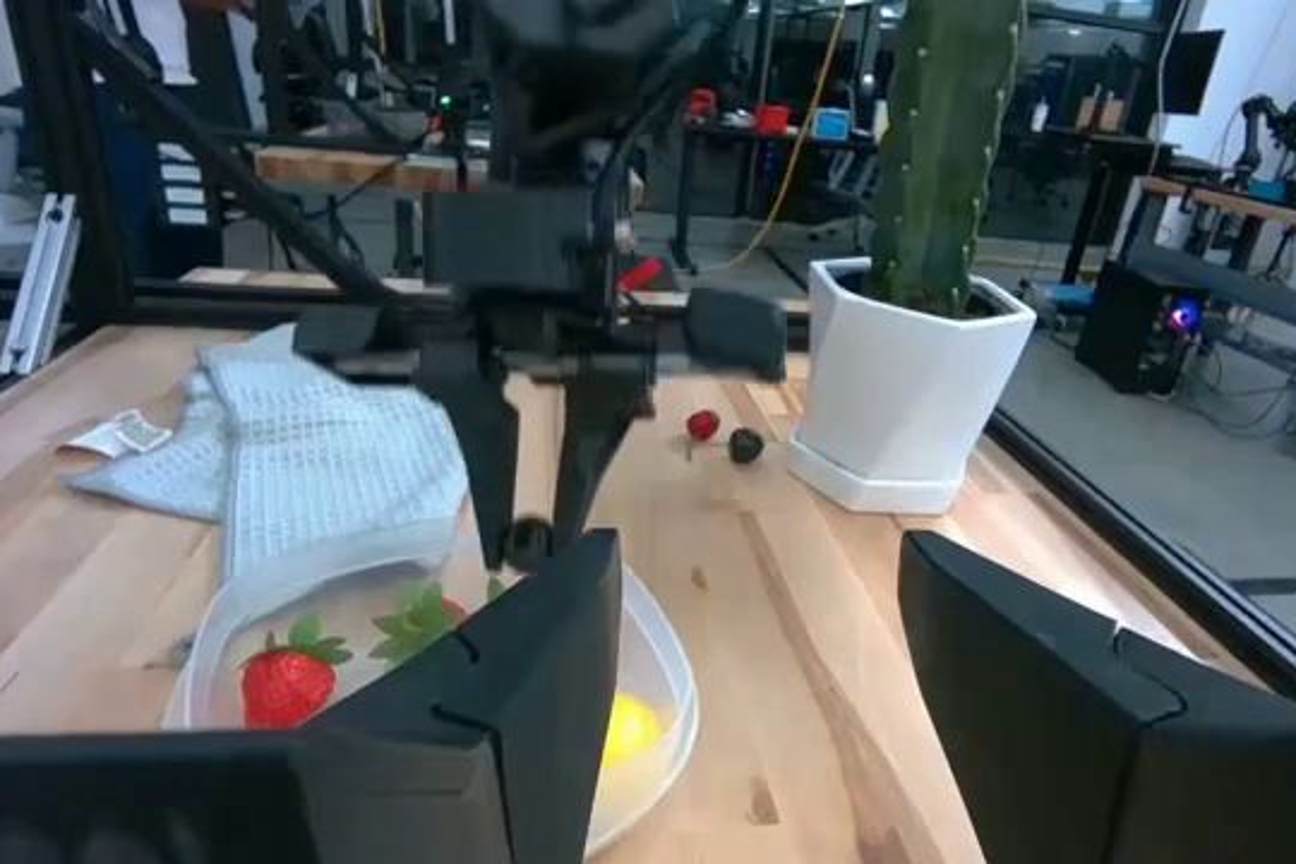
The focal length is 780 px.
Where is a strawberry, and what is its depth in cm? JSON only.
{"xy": [286, 675], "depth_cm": 28.4}
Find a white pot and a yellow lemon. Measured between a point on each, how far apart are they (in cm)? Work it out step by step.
White pot: pixel (910, 368), depth ≈ 44.4 cm
Yellow lemon: pixel (632, 733), depth ≈ 25.0 cm
Gap across the image ≈ 19.2 cm
Depth gap = 44.4 − 25.0 = 19.4 cm
Total distance = √(gap across the image² + depth gap²) = √(19.2² + 19.4²) = 27.3 cm
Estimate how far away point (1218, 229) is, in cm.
337.4
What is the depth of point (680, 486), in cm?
49.1
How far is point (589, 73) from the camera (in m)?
0.225
